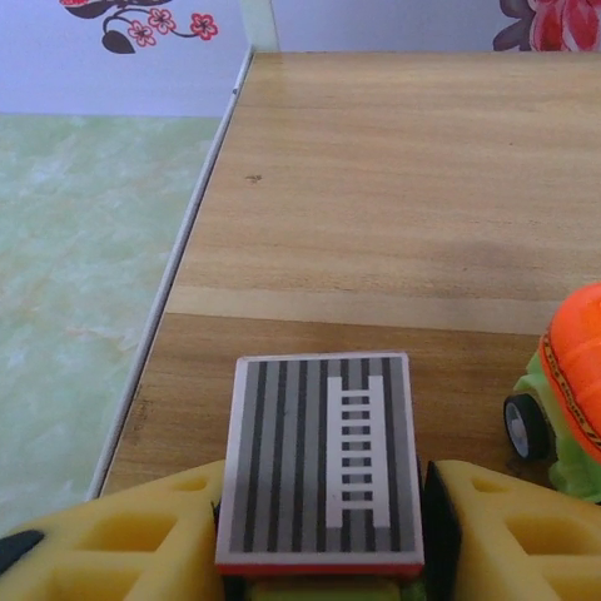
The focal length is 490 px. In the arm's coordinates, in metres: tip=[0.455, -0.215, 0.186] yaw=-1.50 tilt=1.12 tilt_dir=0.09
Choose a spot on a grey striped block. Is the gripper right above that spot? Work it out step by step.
Grey striped block: pixel (322, 485)
Spot straight below the gripper: (339, 453)
Error right in the image ≈ -0.001 m
Error up in the image ≈ -0.013 m
Image right, in the arm's axes = (cos(yaw), sin(yaw)) = (cos(-1.50), sin(-1.50)) = (0.071, -0.997)
Image up, in the arm's axes = (-sin(yaw), cos(yaw)) = (0.997, 0.071)
Move = error right × image right + error up × image up = -0.001 × (0.071, -0.997) + (-0.013) × (0.997, 0.071) = (-0.013, 0.000) m
Target = tip + move = (0.455, -0.215) + (-0.013, 0.000) = (0.442, -0.215) m
Distance to move = √((-0.013)² + 0.000²) = 0.013 m
Lined up (within 0.02 m)? 0.013 < 0.02, so yes
